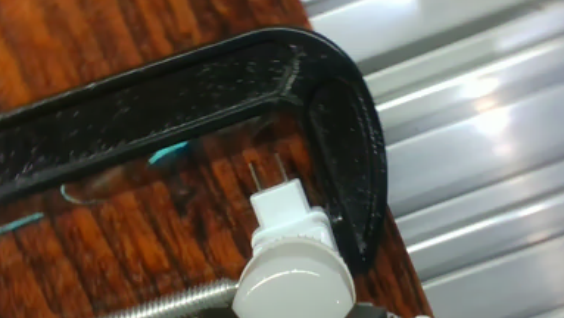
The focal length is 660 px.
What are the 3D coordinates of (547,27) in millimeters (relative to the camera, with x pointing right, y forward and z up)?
(143, 354, 71)

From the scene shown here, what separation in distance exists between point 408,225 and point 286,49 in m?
0.118

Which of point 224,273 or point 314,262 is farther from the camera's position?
point 224,273

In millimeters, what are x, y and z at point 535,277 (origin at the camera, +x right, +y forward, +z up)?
(141, 370, -66)

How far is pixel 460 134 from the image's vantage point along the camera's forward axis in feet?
1.184

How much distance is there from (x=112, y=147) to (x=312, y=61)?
0.114 m

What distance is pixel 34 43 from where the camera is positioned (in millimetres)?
354

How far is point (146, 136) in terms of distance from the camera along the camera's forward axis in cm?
35.0

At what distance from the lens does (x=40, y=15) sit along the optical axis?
0.352 meters

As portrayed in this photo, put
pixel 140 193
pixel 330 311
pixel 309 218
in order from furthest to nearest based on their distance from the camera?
pixel 140 193 → pixel 309 218 → pixel 330 311

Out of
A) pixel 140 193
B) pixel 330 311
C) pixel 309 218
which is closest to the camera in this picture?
pixel 330 311

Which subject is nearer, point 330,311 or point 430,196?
point 330,311

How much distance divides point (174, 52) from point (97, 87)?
44mm

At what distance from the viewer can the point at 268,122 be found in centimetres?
35.7

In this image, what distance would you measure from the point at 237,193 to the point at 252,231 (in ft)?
0.074

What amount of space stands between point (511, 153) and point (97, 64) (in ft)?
0.750

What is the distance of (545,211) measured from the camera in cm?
36.5

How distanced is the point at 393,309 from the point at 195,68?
0.560 feet

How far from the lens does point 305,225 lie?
0.336m

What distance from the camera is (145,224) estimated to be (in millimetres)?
365

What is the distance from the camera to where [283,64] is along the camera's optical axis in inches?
13.52

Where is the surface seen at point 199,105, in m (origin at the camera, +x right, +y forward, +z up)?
(-0.043, 0.348, 0.028)

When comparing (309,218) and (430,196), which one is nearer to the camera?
(309,218)
